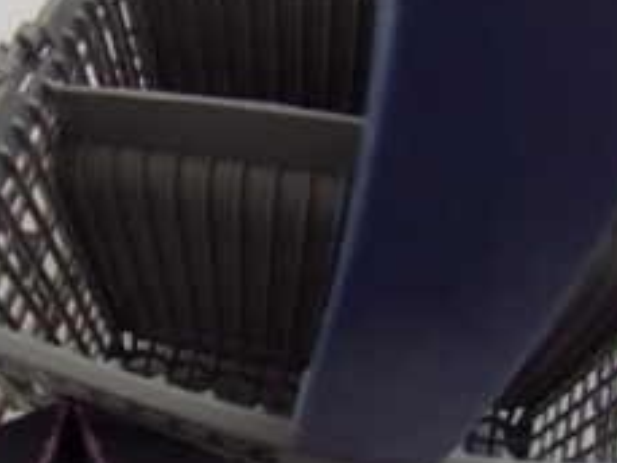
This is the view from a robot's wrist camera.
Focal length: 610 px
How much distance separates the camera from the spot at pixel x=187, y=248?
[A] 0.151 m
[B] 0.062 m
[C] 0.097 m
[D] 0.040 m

[A]

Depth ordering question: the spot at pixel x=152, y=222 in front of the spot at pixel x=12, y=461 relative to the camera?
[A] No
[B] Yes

[A]

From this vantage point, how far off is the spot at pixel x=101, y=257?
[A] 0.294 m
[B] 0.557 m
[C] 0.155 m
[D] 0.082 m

[C]

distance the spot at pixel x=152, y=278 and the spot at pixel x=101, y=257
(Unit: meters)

0.015 m

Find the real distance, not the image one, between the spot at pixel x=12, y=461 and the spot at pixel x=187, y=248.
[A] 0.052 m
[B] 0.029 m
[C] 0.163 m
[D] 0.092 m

[D]

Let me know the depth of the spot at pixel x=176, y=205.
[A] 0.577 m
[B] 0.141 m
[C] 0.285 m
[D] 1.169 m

[B]

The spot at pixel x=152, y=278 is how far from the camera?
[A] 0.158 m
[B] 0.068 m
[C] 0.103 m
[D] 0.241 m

[A]

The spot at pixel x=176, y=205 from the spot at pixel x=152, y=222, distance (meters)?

0.009 m

